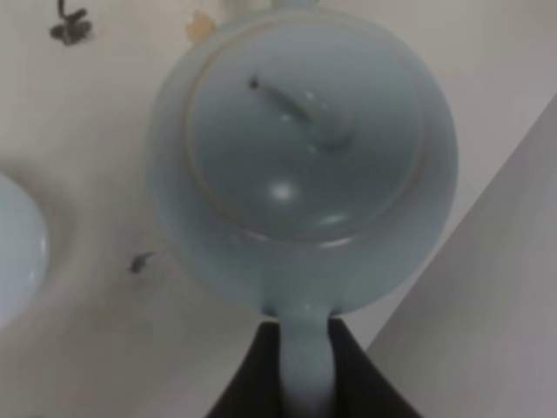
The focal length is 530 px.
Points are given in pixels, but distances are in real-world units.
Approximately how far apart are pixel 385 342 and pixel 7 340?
0.27m

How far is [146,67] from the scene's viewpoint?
0.621 feet

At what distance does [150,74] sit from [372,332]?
9.28 inches

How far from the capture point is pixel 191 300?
0.25 meters

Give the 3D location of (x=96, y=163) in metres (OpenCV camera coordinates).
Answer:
(-0.067, -0.017, 0.194)

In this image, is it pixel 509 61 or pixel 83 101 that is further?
pixel 509 61

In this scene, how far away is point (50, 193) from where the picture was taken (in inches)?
7.45

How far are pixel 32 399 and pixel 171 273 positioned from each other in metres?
0.08

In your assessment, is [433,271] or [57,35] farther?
[433,271]

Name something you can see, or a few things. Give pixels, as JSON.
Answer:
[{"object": "blue porcelain teapot", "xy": [305, 149]}]

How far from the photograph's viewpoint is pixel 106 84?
18.4 cm

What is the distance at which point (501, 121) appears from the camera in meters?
0.34

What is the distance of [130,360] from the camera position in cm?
10.7

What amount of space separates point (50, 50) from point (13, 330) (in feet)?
0.35

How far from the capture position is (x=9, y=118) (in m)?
0.17

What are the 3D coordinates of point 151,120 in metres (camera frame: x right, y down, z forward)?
(-0.048, -0.033, 0.198)

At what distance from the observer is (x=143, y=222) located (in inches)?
8.51

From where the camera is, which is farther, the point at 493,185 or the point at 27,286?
the point at 493,185
